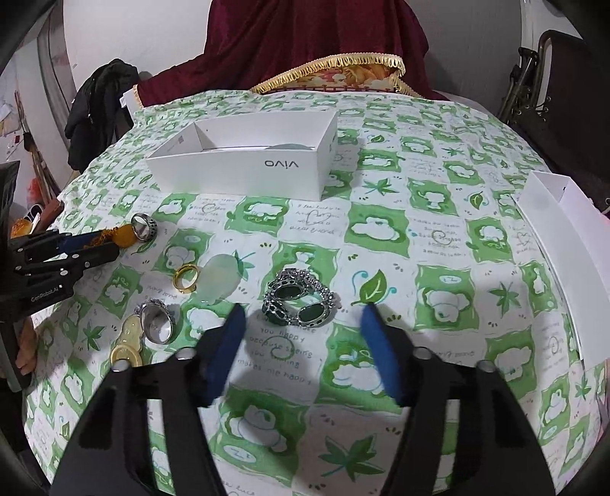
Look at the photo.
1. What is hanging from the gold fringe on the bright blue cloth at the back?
The cloth at the back with the gold fringe is maroon, not bright blue, and nothing is clearly hanging from its fringe.
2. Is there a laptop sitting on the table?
No, there isn't one.
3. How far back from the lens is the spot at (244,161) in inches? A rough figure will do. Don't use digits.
seven inches
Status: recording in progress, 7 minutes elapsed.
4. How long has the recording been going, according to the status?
The status says 7 minutes have elapsed.
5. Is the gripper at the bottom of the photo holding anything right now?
No, its fingers are open and nothing is held between them.
